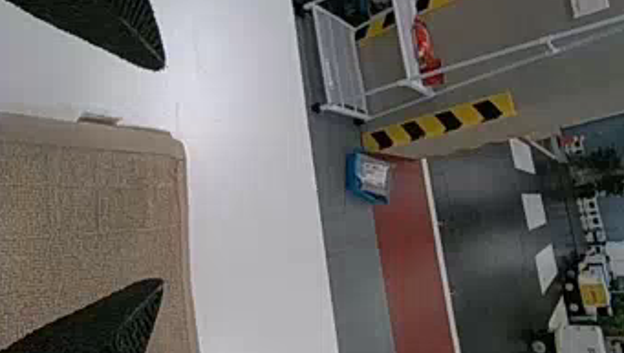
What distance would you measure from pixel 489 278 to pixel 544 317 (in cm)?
257.7

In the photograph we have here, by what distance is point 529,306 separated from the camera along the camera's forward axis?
4.869 metres

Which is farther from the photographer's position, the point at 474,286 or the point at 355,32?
the point at 474,286

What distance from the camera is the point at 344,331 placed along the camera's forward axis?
174.3cm

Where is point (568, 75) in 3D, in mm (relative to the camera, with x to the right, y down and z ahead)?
(1069, -420, 1605)

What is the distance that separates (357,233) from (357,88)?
789mm

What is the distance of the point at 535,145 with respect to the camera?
8200 mm

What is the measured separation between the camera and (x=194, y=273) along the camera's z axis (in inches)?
12.40

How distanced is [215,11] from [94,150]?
192 millimetres

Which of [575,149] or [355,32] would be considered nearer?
[355,32]

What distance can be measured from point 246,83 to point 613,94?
1942 mm

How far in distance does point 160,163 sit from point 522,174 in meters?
6.919

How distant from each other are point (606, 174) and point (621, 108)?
1256.4cm

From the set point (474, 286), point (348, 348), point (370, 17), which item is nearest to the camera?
point (348, 348)

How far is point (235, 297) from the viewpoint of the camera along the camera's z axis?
0.339 meters

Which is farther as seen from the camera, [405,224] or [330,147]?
[405,224]

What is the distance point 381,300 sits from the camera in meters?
2.050

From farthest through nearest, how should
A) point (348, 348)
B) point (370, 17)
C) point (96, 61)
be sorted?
point (370, 17)
point (348, 348)
point (96, 61)

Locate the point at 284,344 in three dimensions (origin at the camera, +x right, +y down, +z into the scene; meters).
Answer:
(-0.025, 0.157, 0.369)

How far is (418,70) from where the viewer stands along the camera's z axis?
1755mm

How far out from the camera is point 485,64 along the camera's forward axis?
176.5 cm

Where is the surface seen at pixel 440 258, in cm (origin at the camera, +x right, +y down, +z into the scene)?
(92.0, 59.1, 281.7)

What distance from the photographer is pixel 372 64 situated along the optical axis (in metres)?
2.182
